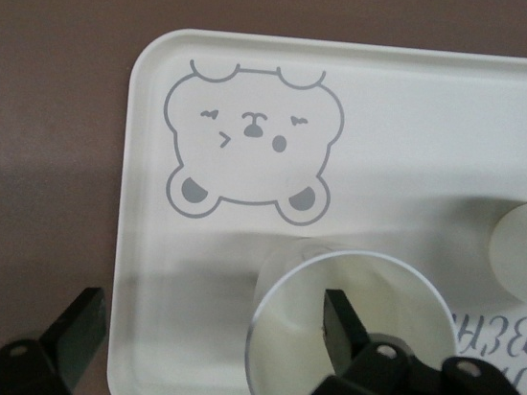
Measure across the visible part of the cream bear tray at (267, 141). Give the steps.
True span ≈ 22.2 cm
Edges: (120, 212), (505, 212)
Span in pixels = 505 - 120 = 385 px
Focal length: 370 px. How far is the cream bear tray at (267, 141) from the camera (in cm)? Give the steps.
Depth = focal length × true span / span in pixels = 370 × 22.2 / 385 = 21.3 cm
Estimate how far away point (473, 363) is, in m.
0.095
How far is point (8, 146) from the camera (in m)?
0.215
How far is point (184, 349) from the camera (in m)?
0.211
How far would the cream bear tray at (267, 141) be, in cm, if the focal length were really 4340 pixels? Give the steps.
Depth = focal length × true span / span in pixels = 4340 × 22.2 / 385 = 250.3 cm
